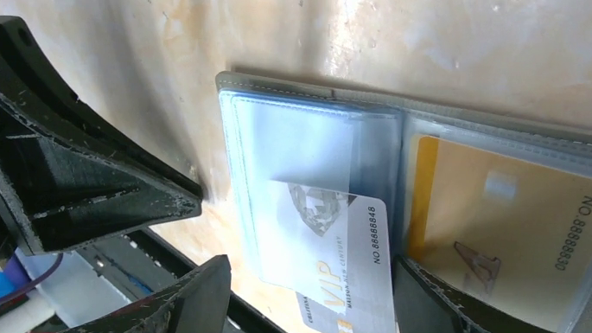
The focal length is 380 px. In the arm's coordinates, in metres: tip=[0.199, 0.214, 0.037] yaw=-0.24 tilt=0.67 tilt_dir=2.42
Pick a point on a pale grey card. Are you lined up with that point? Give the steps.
Pale grey card: at (334, 259)
Spot straight below the gripper: (325, 248)
Error right in the image ≈ 0.004 m
Error up in the image ≈ -0.005 m
Image right, in the arm's axes = (cos(yaw), sin(yaw)) = (cos(-0.24), sin(-0.24)) = (0.971, -0.238)
Image up, in the arm's axes = (-sin(yaw), cos(yaw)) = (0.238, 0.971)
Move = error right × image right + error up × image up = 0.004 × (0.971, -0.238) + (-0.005) × (0.238, 0.971) = (0.003, -0.006) m
Goal = tip + move = (0.199, 0.214) + (0.003, -0.006) = (0.202, 0.208) m
Length of the move = √(0.003² + (-0.006)²) = 0.007 m
Lined up (within 0.02 m)? 0.007 < 0.02, so yes
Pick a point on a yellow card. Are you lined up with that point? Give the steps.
Yellow card: at (507, 216)
Spot straight below the gripper: (325, 248)
Error right in the image ≈ 0.060 m
Error up in the image ≈ 0.031 m
Image right, in the arm's axes = (cos(yaw), sin(yaw)) = (cos(-0.24), sin(-0.24)) = (0.971, -0.238)
Image up, in the arm's axes = (-sin(yaw), cos(yaw)) = (0.238, 0.971)
Move = error right × image right + error up × image up = 0.060 × (0.971, -0.238) + 0.031 × (0.238, 0.971) = (0.066, 0.016) m
Goal = tip + move = (0.199, 0.214) + (0.066, 0.016) = (0.265, 0.230) m
Length of the move = √(0.066² + 0.016²) = 0.068 m
Lined up (within 0.02 m)? 0.068 ≥ 0.02, so no
